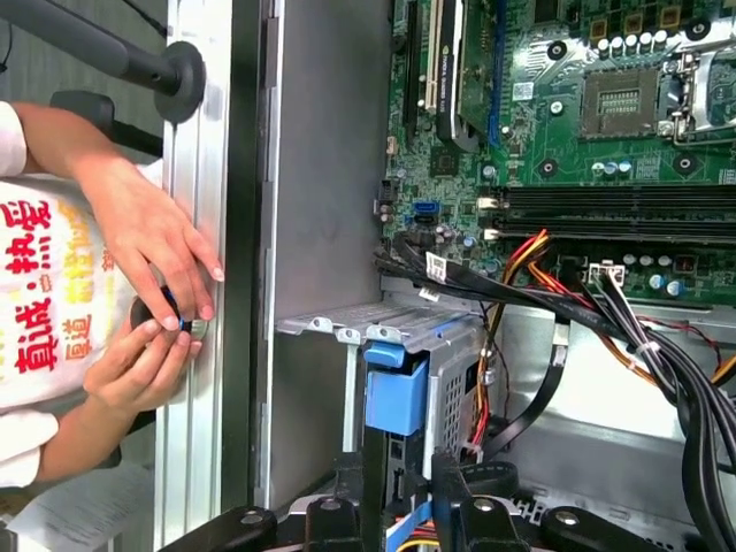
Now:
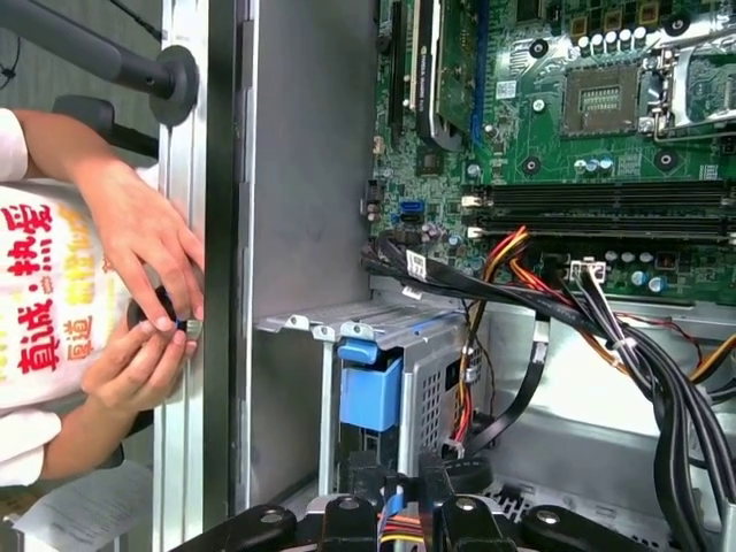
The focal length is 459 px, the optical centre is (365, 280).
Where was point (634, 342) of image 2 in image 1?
[657, 346]
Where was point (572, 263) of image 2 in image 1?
[590, 266]
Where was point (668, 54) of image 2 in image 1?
[689, 58]
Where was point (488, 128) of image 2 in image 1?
[504, 129]
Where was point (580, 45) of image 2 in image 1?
[599, 47]
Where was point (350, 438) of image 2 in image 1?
[374, 442]
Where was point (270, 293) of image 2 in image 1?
[288, 295]
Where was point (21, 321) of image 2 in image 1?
[19, 320]
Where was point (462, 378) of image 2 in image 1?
[481, 381]
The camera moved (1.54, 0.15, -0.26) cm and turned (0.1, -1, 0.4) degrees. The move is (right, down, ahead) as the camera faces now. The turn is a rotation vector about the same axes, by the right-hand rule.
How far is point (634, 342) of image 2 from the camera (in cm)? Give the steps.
Match in image 1: (657, 346)
Lens distortion: small
With the camera's turn undone = (657, 346) rotated by (-0.1, 1, -0.4) degrees = (669, 345)
Shift in x = 669 - 634 = 35 px
Pixels from centre = 669 - 365 = 304 px
Depth = (focal length * move right - pixels from centre * move ahead) / shift = (459 * 1.54 - 304 * (-0.26)) / 35 = (706.86 - (-79.04)) / 35 = 785.9 / 35 = 22.5 cm
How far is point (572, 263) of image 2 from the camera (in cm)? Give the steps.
Match in image 1: (590, 266)
Lens distortion: small
With the camera's turn undone = (590, 266) rotated by (-0.1, 1, -0.4) degrees = (600, 265)
Shift in x = 600 - 572 = 28 px
Pixels from centre = 600 - 365 = 235 px
Depth = (focal length * move right - pixels from centre * move ahead) / shift = (459 * 1.54 - 235 * (-0.26)) / 28 = (706.86 - (-61.1)) / 28 = 767.96 / 28 = 27.4 cm
